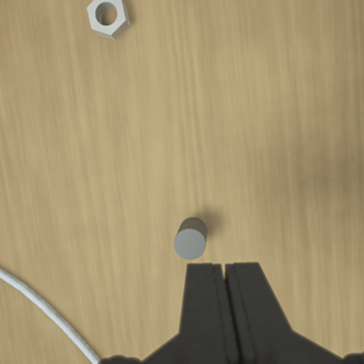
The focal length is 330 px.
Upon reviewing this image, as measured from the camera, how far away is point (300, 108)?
0.184 meters

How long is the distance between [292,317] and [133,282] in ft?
0.325

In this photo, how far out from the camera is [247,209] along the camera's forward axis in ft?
0.636

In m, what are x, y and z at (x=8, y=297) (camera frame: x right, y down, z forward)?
(-0.112, 0.075, 0.217)

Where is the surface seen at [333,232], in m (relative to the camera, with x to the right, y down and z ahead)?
(0.087, 0.029, 0.190)

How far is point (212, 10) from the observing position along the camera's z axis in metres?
0.182

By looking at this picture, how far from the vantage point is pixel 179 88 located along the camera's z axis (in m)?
0.189

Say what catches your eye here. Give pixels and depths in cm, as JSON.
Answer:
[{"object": "cap", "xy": [191, 239], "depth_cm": 17.2}, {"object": "nut", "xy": [98, 12], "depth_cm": 18.3}]

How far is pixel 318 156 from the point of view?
7.32 inches

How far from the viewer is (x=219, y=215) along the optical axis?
0.196 metres

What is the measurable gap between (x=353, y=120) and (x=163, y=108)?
105mm

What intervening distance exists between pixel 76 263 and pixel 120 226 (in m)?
0.038

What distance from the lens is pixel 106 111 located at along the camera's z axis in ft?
0.640

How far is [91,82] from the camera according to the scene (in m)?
0.194

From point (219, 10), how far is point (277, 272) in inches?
5.99
